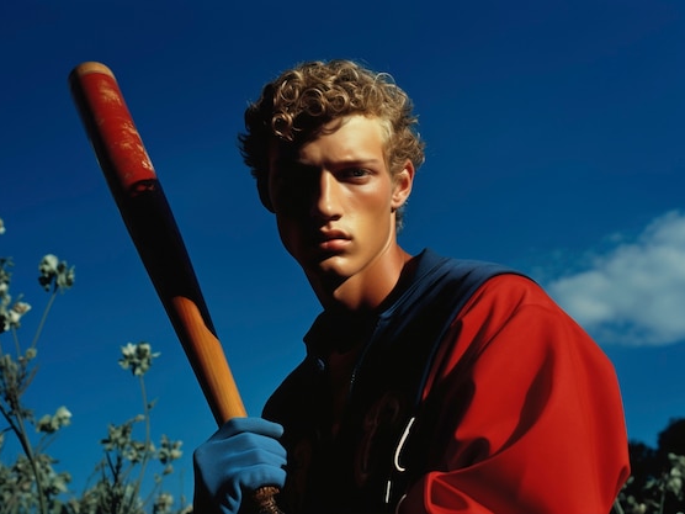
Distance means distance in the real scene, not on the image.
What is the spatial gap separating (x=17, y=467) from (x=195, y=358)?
354cm

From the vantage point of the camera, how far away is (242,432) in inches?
92.0

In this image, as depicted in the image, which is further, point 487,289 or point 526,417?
point 487,289

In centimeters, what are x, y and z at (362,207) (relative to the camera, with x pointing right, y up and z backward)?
(6, 14, -241)

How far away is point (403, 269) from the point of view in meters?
2.57

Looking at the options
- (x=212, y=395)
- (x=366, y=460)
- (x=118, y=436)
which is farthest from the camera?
(x=118, y=436)

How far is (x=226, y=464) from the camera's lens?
2.27 meters

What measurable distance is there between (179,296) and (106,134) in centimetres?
60

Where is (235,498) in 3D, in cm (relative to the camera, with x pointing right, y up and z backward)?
(-28, -64, -223)

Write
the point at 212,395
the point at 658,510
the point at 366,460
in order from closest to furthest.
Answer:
the point at 366,460
the point at 212,395
the point at 658,510

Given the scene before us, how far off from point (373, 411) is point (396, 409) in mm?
101

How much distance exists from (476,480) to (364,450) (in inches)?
18.9

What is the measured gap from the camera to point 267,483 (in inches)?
86.9

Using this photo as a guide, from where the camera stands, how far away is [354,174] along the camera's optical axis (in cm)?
243

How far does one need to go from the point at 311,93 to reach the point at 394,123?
29 cm

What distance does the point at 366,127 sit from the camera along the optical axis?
2498 millimetres

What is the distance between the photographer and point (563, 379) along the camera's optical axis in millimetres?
1813

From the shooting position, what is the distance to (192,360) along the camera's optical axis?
259 centimetres

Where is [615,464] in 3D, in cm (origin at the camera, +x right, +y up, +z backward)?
(60, -46, -186)

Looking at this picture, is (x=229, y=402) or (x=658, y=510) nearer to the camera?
(x=229, y=402)

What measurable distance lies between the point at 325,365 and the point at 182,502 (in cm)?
253

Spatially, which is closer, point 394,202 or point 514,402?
point 514,402

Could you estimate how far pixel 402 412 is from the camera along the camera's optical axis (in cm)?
208
